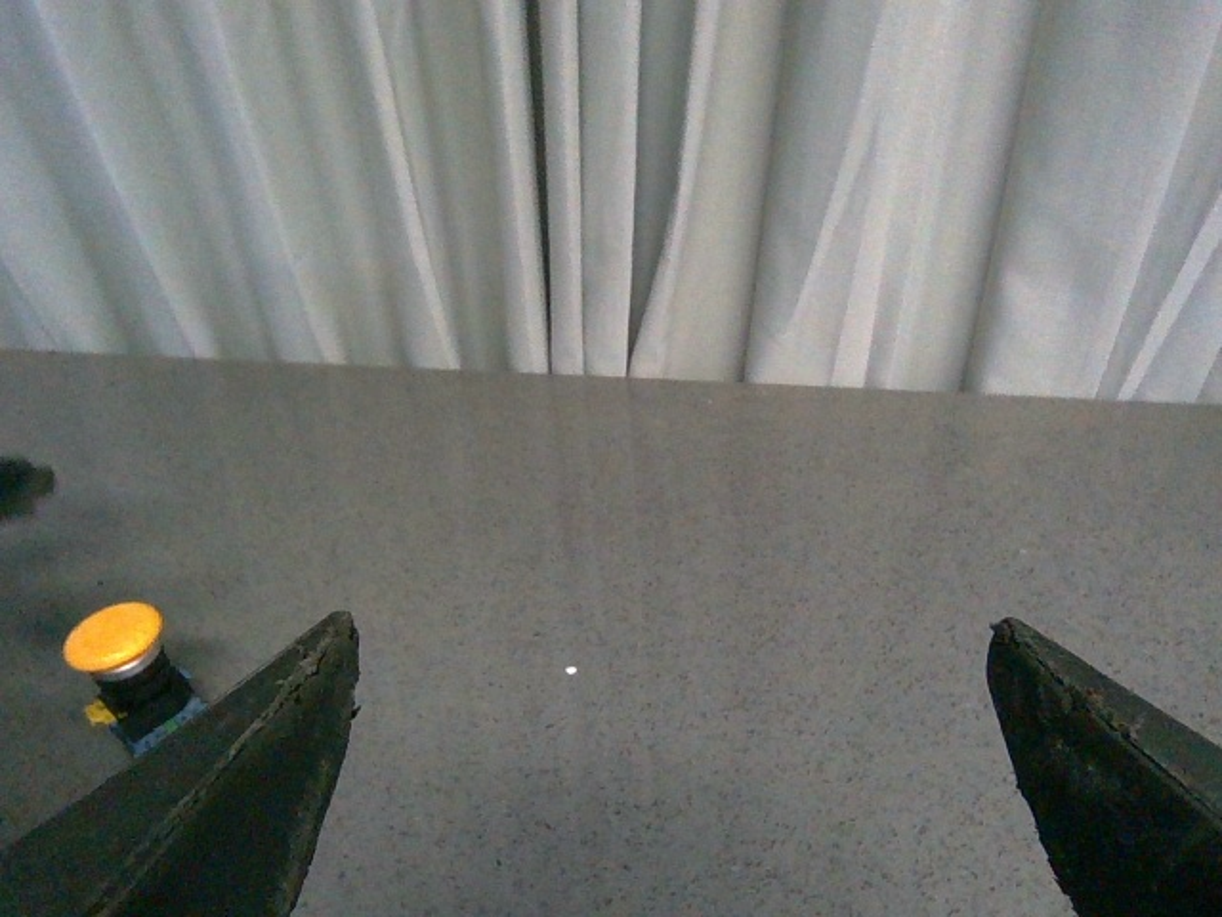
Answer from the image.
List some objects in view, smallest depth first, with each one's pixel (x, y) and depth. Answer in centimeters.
1. orange and black cylinder: [144, 696], 34.5 cm
2. black object: [146, 702], 34.8 cm
3. white curtain: [982, 195], 58.3 cm

